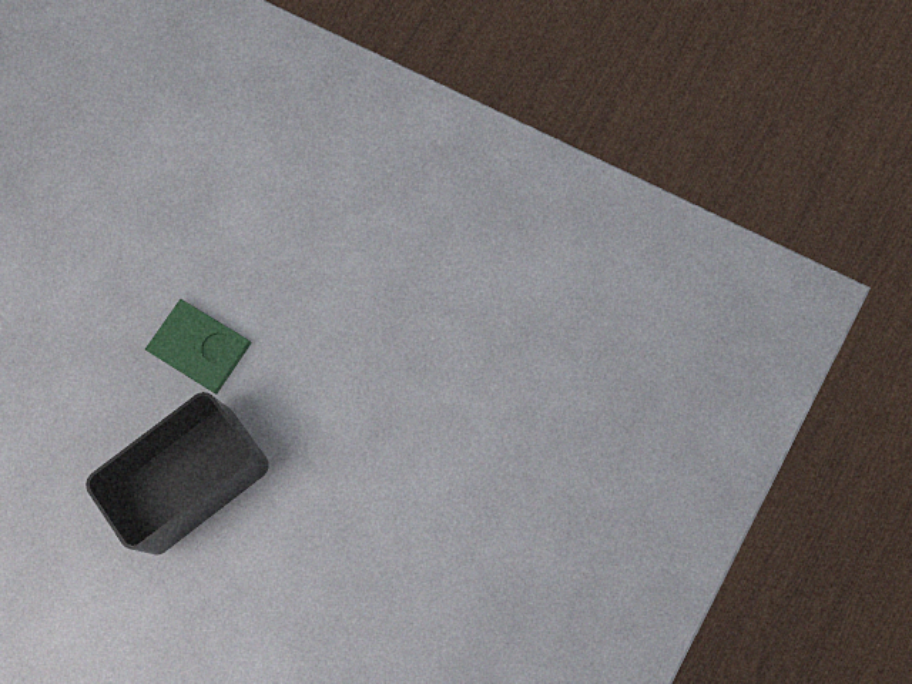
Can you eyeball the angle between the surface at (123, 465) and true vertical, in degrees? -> ~0°
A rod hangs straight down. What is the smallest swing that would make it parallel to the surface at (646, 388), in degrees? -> ~90°
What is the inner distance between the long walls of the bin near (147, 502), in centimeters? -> ~6 cm
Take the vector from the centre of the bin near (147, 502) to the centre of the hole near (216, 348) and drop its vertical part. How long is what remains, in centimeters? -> ~11 cm
